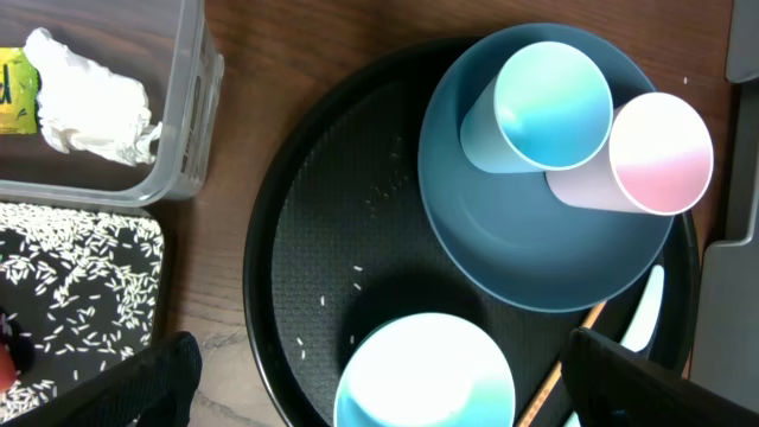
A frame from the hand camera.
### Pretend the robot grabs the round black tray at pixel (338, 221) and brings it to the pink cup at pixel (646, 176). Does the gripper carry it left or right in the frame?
Right.

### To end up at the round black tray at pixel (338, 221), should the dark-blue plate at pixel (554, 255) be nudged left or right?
Left.

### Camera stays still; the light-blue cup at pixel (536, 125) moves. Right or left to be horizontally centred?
Left.

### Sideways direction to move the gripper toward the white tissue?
Left.

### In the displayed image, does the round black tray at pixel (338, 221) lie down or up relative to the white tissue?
Down.

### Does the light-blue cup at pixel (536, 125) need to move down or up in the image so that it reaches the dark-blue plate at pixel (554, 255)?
Down.

